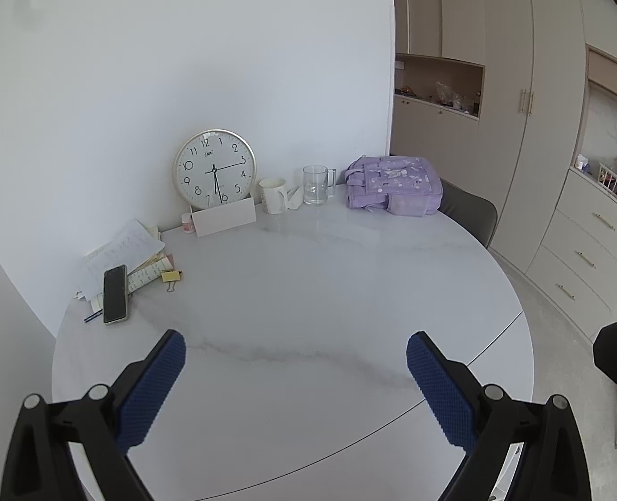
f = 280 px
The spot at column 409, row 221 and the spot at column 144, row 271 differ in depth, and the closer of them is the spot at column 144, row 271.
distance from the spot at column 177, row 463 to the spot at column 409, row 221 is roughly 87 cm
From the lens, the spot at column 356, row 141 is about 100 cm away.
